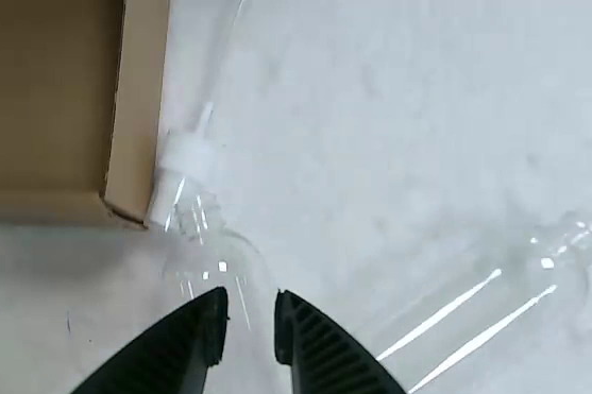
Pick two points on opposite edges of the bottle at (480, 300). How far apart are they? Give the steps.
Real span ≈ 4.5 cm
Edge pixels: (458, 251), (502, 348)
Span in pixels = √((502 - 458)² + (348 - 251)²) = 107 px
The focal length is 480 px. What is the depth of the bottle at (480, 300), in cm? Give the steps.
Distance from the camera = focal length × real span / span in pixels = 480 × 4.5 / 107 = 20.2 cm
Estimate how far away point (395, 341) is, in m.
0.205
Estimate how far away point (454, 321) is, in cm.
20.6
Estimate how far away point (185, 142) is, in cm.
22.3
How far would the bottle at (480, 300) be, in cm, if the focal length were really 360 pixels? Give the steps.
Distance from the camera = focal length × real span / span in pixels = 360 × 4.5 / 107 = 15.1 cm
